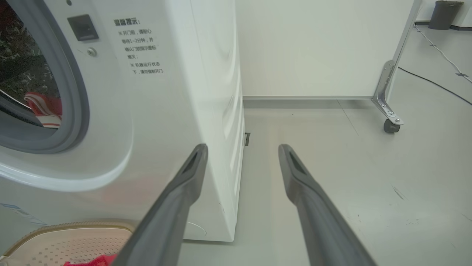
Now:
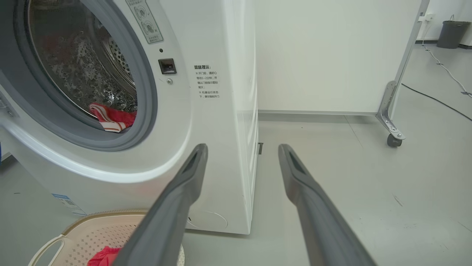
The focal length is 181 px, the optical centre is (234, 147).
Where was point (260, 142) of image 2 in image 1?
[247, 132]
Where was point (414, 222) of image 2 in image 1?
[417, 218]
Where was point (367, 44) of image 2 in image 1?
[363, 18]
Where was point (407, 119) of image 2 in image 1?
[403, 102]
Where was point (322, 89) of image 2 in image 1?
[313, 71]
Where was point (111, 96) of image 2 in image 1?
hidden
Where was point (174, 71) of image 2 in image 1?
[94, 36]
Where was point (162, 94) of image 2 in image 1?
[87, 72]
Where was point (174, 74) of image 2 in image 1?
[96, 39]
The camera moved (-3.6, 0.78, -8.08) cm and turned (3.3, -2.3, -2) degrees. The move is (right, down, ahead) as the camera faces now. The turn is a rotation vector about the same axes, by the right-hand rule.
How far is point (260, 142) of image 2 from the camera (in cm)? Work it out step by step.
Same point in image 1: (247, 132)
Lens distortion: small
With the camera's turn undone = (247, 132) rotated by (-3.3, 2.3, 2) degrees = (255, 143)
Parallax in x = 255 - 260 = -5 px, too small to triangulate
Estimated depth ≈ 87.0 cm
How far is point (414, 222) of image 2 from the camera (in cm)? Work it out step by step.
Same point in image 1: (417, 218)
Lens distortion: too large to triangulate
Estimated depth ≈ 48.8 cm
